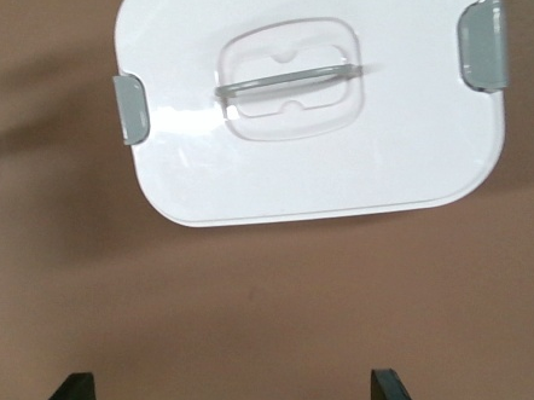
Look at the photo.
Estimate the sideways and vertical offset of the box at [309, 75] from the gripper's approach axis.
Right by 48 millimetres / up by 139 millimetres.
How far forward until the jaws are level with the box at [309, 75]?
About 212 millimetres.
